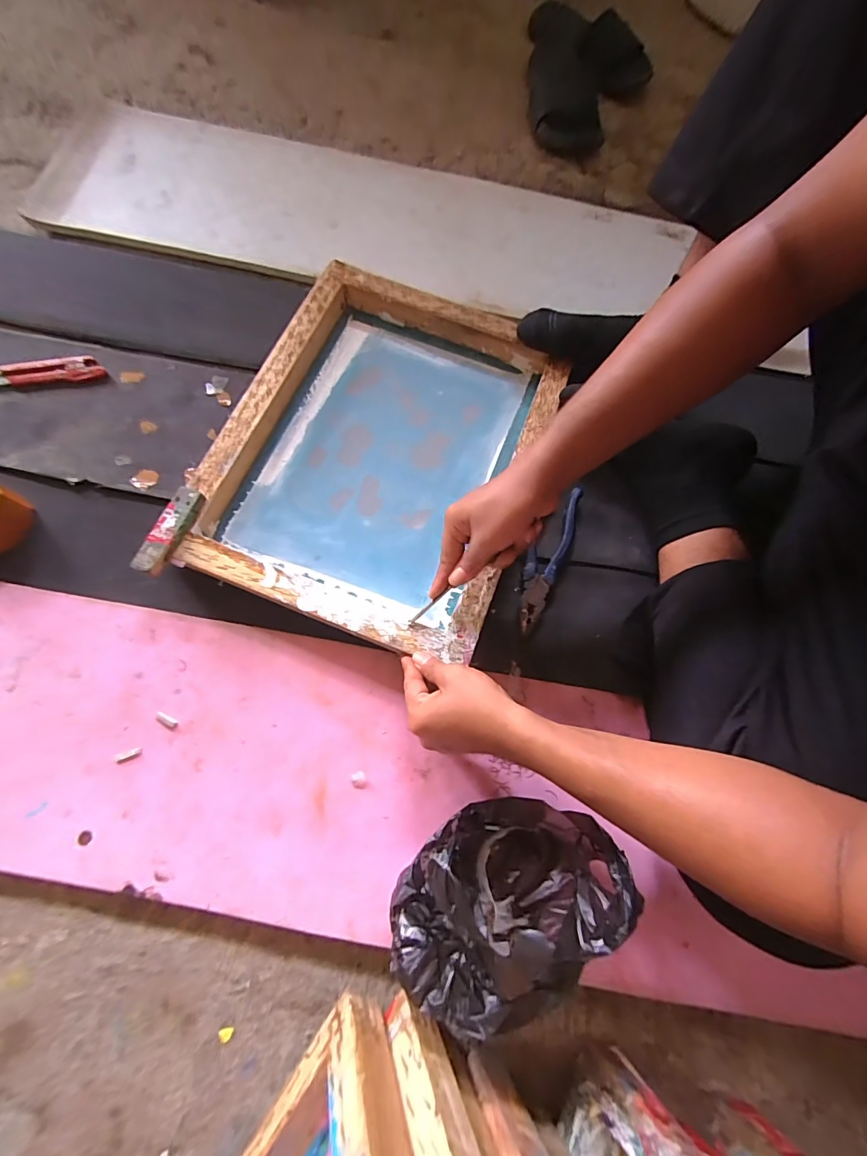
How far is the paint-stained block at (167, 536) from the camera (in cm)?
47.7
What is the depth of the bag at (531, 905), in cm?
37.8
